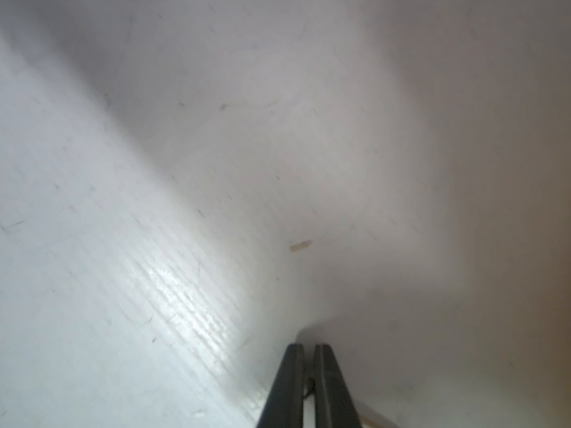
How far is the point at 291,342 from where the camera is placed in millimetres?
94

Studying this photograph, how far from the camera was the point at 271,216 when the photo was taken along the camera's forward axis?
90 millimetres

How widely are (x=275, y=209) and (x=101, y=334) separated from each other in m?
0.07

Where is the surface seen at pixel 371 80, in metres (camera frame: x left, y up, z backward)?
(-0.027, 0.040, -0.083)

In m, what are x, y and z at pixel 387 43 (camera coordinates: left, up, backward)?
(-0.032, 0.050, -0.082)

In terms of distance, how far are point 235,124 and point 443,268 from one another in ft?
0.27

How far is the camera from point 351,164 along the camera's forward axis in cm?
8.6

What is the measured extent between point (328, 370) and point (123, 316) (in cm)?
6.8

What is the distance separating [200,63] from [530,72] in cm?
10.6

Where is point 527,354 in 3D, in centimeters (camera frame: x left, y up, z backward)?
(-8.5, -4.6, -9.0)

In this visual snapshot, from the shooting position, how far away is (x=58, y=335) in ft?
0.32

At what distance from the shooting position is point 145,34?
0.279 ft

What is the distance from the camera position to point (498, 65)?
80 mm

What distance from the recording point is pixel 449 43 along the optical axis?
0.08 m

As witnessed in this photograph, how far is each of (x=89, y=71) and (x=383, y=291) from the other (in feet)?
0.37

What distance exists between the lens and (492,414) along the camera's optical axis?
0.09m

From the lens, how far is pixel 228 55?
8.4 cm

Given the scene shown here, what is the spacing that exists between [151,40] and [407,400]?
0.14 meters
